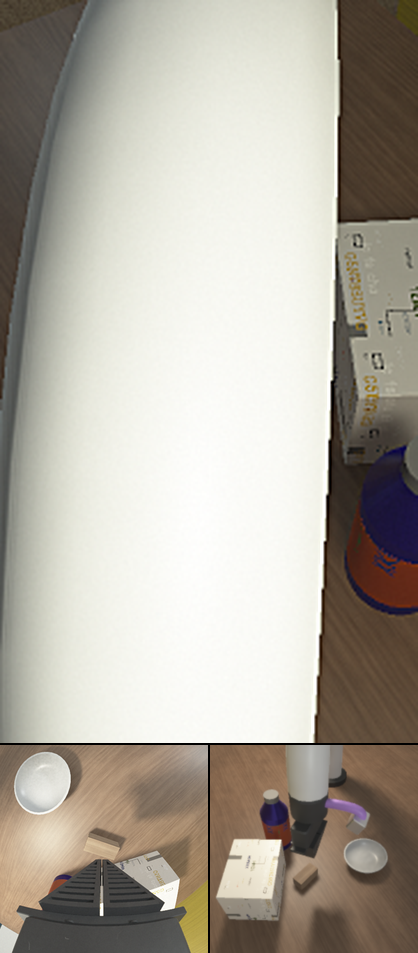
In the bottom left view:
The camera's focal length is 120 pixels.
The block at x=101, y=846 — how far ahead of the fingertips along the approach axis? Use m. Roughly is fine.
0.07
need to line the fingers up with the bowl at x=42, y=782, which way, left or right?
left
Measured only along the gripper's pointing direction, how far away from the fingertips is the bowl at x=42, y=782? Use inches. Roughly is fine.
3
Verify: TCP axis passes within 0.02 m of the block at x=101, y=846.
Yes
